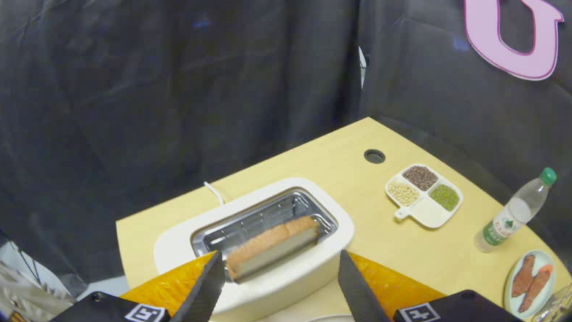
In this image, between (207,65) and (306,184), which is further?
(207,65)

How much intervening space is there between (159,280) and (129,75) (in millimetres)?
579

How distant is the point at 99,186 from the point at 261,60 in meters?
0.66

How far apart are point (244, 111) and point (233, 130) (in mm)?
73

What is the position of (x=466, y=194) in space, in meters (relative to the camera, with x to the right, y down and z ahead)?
(0.419, 0.089, 0.436)

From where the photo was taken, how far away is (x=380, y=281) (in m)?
0.10

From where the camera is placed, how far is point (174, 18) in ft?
1.39

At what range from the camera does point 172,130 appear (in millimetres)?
609

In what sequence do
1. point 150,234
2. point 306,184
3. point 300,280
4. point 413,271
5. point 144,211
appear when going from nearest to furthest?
point 300,280
point 306,184
point 413,271
point 150,234
point 144,211

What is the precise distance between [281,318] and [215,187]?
0.33 m

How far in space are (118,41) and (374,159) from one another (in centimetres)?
71.0

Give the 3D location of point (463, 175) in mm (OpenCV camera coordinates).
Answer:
(517, 45, 554)

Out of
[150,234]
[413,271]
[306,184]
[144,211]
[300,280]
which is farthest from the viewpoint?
[144,211]

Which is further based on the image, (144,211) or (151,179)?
(151,179)

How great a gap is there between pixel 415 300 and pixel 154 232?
451 mm

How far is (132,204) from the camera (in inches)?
26.91

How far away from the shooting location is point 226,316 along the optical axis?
0.18m

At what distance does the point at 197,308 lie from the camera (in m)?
0.08

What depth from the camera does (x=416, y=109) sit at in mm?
616

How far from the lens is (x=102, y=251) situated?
2.415 feet

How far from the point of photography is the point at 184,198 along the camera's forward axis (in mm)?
462

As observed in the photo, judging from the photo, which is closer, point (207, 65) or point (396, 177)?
point (396, 177)

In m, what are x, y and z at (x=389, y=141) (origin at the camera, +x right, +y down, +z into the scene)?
(0.282, -0.061, 0.607)
